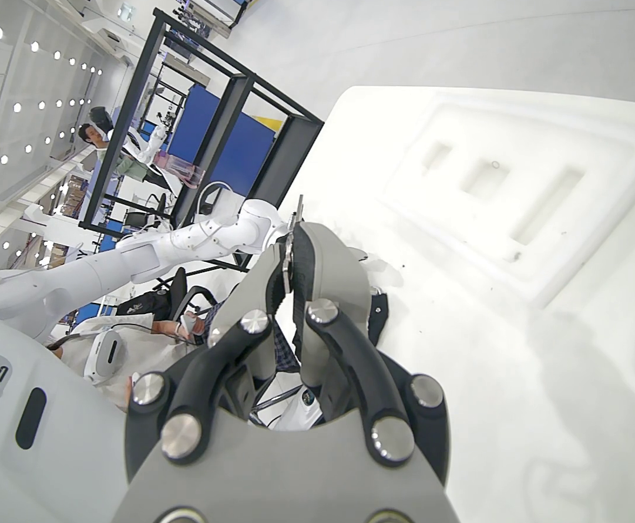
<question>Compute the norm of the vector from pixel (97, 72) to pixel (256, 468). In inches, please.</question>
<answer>293.5 in or so.</answer>
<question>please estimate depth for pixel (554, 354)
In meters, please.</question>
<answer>0.308 m.</answer>
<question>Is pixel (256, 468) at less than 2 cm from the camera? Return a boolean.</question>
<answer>false</answer>
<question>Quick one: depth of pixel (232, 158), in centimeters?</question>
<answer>212.3 cm from the camera.</answer>
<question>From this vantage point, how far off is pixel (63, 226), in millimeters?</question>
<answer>Looks like 4645 mm.</answer>
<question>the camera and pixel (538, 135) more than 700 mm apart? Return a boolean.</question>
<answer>false</answer>
